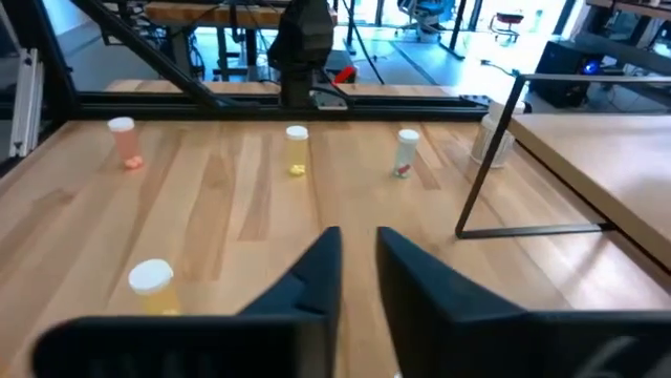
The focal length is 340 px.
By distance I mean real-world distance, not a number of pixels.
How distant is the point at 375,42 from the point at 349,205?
434.5cm

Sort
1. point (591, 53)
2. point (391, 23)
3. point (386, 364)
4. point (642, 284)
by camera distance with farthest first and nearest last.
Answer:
point (391, 23), point (591, 53), point (642, 284), point (386, 364)

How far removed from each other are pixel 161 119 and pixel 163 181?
18.0cm

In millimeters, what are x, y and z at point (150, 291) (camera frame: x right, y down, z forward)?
(-123, 70, 227)

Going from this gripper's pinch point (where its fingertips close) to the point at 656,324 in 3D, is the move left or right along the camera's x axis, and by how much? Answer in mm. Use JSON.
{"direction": "right", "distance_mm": 23}

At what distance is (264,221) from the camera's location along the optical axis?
373 mm

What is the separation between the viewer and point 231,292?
0.30 m

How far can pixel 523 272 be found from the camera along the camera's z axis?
336 millimetres

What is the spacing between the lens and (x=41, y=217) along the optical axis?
0.35m

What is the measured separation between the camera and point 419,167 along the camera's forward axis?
1.585 ft

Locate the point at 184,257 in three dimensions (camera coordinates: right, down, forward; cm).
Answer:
(-14.2, 6.7, 32.3)

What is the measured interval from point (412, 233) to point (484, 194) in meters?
0.13

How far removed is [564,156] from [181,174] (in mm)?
405

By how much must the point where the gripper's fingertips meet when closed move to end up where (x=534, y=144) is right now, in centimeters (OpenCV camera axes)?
(14.1, -5.1, 14.7)

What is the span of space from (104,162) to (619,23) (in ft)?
13.57

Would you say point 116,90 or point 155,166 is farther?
point 116,90

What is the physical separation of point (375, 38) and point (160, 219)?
463.2 cm

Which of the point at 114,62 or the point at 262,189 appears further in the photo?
the point at 114,62

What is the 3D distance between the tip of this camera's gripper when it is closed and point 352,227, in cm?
26.6

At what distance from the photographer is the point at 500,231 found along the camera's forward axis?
381 mm

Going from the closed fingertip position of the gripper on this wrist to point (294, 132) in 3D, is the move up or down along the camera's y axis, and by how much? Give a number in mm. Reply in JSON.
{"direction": "up", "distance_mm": 85}

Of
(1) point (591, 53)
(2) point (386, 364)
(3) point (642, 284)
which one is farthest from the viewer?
(1) point (591, 53)

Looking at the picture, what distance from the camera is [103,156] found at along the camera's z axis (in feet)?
1.49

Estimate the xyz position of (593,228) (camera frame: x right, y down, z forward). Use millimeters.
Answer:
(305, 48, 394)

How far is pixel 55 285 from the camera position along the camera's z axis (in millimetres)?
289

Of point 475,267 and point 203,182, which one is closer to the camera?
point 475,267

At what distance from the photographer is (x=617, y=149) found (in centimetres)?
24.3
